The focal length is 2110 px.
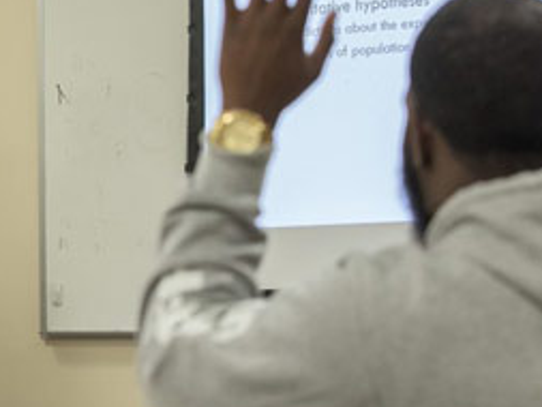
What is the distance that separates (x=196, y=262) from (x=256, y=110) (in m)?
0.17

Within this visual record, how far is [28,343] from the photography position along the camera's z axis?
23.4 ft

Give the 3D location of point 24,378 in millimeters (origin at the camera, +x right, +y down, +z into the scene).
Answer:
(-833, 592, 7129)

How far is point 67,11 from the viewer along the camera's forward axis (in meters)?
6.99

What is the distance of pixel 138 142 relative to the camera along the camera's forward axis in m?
6.84

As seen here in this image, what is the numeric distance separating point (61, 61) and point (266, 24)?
499 centimetres

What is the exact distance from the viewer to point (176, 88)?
6756mm

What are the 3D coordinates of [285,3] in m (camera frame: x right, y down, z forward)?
(0.01, -0.20, 2.07)

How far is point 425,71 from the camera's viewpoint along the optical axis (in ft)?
6.55

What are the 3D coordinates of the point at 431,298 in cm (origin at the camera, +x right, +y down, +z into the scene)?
(14, 8, 185)

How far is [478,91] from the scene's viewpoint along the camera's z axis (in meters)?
1.97

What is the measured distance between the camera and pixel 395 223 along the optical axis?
6377mm

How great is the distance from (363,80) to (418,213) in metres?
4.35

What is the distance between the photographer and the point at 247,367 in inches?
72.5

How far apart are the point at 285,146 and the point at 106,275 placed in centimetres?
83

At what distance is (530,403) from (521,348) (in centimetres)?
5

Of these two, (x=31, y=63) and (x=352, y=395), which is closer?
(x=352, y=395)

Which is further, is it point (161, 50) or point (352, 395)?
point (161, 50)

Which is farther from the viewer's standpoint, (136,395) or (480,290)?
(136,395)

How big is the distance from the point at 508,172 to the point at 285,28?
0.26 metres

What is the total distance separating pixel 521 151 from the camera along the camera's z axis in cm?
199
